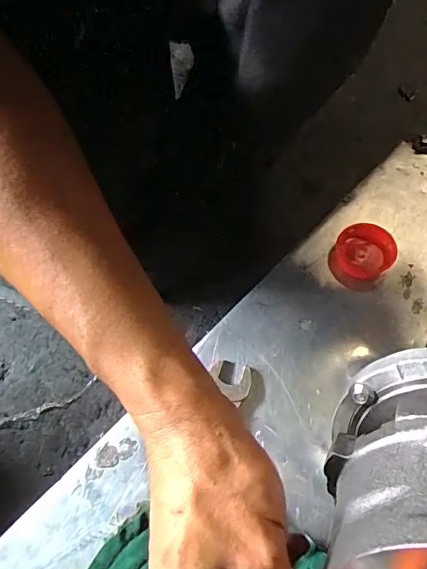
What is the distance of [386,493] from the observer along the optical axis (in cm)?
19.9

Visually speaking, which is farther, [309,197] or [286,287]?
[309,197]

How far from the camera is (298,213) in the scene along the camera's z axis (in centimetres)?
49.2

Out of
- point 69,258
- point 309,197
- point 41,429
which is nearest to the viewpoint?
point 69,258

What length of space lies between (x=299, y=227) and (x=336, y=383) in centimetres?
19.5

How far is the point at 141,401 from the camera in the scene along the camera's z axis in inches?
8.28

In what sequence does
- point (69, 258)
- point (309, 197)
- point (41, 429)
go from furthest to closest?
point (309, 197) → point (41, 429) → point (69, 258)

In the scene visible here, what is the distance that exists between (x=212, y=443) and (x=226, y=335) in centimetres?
17.7

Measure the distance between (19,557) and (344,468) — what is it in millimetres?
226

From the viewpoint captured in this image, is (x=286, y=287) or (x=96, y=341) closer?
(x=96, y=341)

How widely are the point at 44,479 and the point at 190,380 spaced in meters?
0.211

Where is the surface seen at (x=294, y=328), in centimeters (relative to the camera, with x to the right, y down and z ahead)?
(6.7, 3.7, 37.7)

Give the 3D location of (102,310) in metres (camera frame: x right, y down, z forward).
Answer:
(-0.052, 0.012, 0.214)

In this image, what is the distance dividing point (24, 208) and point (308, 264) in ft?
0.853

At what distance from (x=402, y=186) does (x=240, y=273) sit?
0.177 metres

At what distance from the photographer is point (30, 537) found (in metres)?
0.310

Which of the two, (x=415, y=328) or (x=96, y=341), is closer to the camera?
(x=96, y=341)

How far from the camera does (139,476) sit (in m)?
0.328

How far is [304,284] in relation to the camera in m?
0.397

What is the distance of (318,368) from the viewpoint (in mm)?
362

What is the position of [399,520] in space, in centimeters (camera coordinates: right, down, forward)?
(7.5, 9.5, 18.4)

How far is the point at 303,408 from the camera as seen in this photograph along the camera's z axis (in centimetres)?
35.0

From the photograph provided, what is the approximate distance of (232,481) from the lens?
0.651 feet
